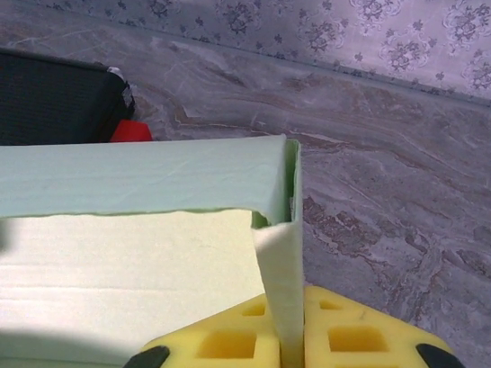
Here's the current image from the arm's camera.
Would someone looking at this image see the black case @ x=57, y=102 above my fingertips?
Yes.
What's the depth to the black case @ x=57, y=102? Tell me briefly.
Around 33.5 centimeters.
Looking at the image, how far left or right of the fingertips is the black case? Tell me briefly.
Roughly 22.4 centimeters left.
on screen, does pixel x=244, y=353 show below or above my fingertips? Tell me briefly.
Pixel x=244, y=353 appears below the fingertips in the photo.
